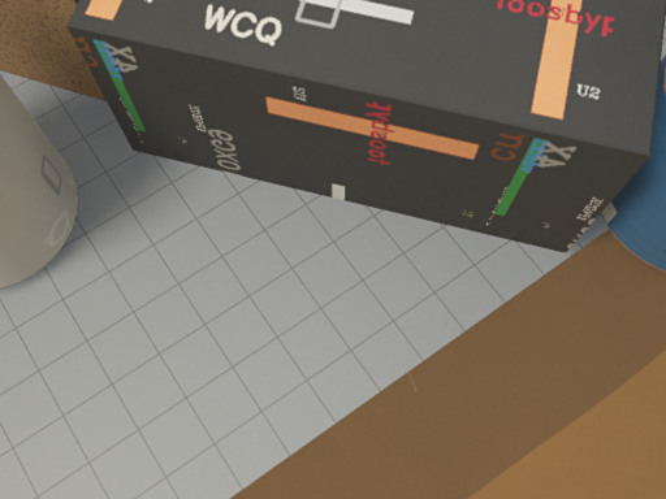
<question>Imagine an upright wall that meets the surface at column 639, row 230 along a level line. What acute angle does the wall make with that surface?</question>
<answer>0°</answer>
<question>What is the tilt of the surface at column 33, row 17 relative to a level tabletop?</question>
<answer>90°</answer>
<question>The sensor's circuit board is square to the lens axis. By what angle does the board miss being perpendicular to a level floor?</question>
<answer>68°</answer>
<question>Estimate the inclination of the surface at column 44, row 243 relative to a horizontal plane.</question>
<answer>90°</answer>
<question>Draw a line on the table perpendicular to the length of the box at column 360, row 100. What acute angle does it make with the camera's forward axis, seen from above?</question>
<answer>15°</answer>
